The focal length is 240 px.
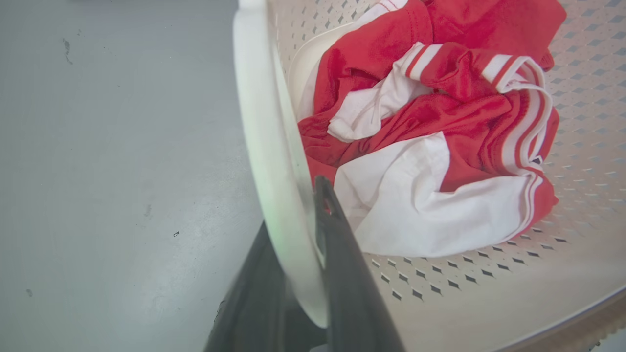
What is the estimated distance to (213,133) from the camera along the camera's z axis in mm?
395

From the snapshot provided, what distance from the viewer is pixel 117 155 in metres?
0.38

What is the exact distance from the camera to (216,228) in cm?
37.0

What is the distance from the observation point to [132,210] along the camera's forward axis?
380 millimetres

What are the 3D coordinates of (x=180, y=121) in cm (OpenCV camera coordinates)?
(-21.7, -7.6, 39.1)

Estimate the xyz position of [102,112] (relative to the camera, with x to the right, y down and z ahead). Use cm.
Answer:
(-33.8, -8.9, 37.5)

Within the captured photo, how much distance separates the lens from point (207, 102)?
0.40 meters

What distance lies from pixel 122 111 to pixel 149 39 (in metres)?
0.12

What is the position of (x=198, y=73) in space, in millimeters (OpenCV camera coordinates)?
(-188, -157, 394)

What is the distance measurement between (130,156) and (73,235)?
157 mm

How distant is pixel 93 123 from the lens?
0.37m

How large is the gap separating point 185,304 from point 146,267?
9.1 cm

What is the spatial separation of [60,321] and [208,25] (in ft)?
1.69

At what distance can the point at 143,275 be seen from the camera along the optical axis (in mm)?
378

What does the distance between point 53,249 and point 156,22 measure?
405mm

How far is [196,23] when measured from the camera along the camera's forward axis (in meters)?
0.39

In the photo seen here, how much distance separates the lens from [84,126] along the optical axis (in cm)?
37.2

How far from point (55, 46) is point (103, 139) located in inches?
6.70
